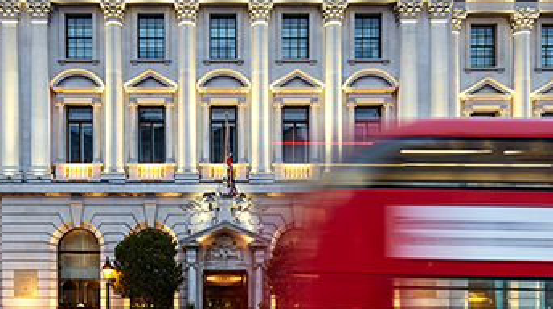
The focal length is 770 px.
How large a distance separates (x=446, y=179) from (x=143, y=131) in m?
21.7

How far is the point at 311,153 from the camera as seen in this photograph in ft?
98.4

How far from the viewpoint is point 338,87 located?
30232 millimetres

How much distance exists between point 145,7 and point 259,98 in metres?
5.79

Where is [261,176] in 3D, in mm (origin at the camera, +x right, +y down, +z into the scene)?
(-615, 813, 29879)

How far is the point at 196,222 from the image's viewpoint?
2931 cm

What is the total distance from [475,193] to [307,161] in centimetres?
2054

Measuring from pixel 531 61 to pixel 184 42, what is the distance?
552 inches

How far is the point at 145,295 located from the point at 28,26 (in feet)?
37.4

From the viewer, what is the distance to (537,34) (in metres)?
31.7

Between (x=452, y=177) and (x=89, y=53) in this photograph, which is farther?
(x=89, y=53)

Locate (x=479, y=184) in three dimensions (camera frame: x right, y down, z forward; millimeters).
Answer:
(2528, 356, 9887)

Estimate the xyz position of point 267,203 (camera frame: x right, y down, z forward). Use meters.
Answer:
(-0.37, 1.85, 29.75)

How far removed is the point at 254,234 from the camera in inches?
1145

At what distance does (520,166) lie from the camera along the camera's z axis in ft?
32.6

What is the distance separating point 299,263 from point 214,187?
19.3 m

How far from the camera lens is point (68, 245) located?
29.7 metres

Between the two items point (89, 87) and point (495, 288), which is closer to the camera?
point (495, 288)

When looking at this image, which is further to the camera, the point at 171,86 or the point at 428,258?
the point at 171,86

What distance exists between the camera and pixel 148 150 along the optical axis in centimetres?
3032

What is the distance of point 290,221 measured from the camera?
30.2 m
